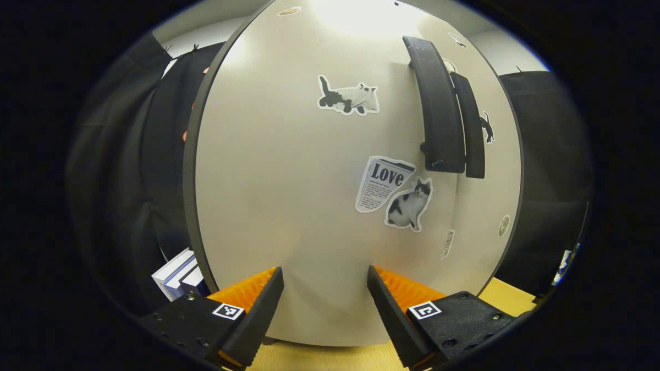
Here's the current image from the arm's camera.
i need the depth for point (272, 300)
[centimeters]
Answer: 10.1
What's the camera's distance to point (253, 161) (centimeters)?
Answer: 13.9
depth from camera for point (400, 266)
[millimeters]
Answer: 158
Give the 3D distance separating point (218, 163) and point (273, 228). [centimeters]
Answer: 8.3
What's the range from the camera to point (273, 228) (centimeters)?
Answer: 14.4
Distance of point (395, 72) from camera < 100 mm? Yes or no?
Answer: no
